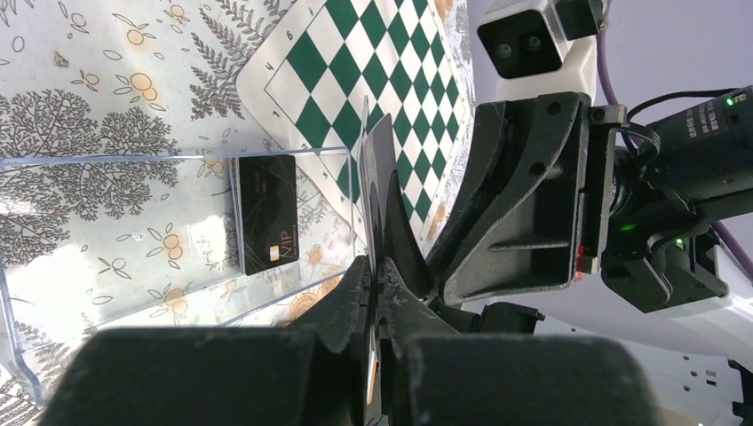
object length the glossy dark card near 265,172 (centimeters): 8.4
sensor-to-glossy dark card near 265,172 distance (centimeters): 27.9
